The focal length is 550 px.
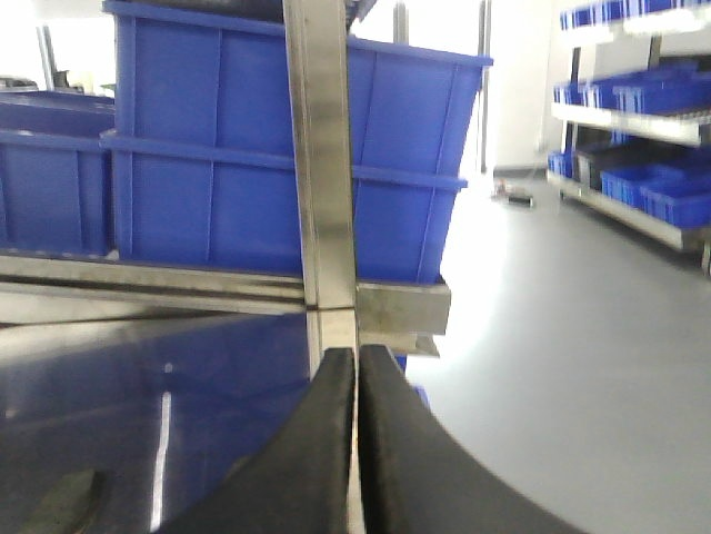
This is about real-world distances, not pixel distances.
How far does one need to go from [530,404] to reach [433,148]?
1.63m

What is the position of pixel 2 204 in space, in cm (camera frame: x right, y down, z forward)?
(-48.3, -6.3, 75.6)

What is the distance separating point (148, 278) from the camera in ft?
2.32

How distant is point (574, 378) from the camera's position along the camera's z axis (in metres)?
2.23

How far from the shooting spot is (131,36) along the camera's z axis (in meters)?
0.66

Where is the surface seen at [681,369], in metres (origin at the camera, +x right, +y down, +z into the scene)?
(1.338, 0.492, 2.267)

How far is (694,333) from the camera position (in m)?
2.54

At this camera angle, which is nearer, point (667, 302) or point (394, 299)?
point (394, 299)

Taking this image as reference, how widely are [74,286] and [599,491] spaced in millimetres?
1602

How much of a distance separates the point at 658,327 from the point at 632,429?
86.9 centimetres

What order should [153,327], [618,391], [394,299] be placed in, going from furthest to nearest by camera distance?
[618,391]
[394,299]
[153,327]

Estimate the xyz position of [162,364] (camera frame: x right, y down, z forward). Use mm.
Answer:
(-196, 116, 560)

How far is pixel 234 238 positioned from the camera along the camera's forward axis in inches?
29.33

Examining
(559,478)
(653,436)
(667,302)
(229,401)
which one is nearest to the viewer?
(229,401)

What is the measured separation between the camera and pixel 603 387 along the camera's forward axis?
2173 mm

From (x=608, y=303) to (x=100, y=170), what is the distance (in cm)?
272.9

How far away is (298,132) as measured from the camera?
0.61m

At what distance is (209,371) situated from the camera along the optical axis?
54.3 cm

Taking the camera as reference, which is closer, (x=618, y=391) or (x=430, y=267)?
(x=430, y=267)

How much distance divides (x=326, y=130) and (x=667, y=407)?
1.98m

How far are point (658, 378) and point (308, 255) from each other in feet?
6.79

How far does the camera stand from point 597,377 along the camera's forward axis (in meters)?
2.23

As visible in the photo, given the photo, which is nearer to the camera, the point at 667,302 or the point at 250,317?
the point at 250,317
